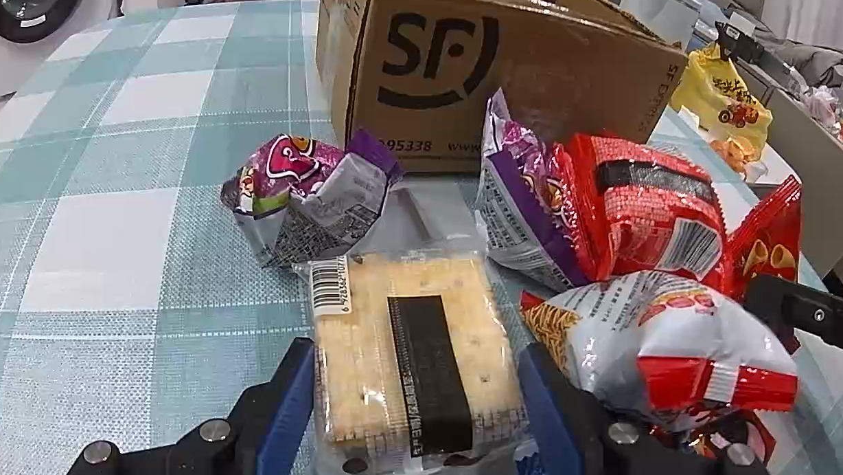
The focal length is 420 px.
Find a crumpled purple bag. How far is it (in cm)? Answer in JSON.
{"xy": [307, 201], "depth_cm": 13.9}
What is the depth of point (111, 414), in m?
0.111
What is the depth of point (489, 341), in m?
0.118
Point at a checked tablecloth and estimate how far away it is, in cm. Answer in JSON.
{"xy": [87, 236], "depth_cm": 16.0}
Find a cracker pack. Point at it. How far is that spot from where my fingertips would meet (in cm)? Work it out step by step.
Where the fingertips would meet: pixel (418, 348), depth ≈ 13.1 cm
Cracker pack: pixel (411, 352), depth ≈ 11.3 cm
Ahead = object depth - fingertip depth = 11.3 - 13.1 = -1.8 cm
Right of the fingertips ≈ -0.2 cm
Down from the fingertips ≈ -0.3 cm
Total distance = √(ahead² + right² + down²) = √((-1.8)² + (-0.2)² + (-0.3)²) = 1.8 cm
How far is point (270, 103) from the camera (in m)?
0.262
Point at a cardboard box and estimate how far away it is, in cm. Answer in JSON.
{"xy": [501, 76], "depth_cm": 19.2}
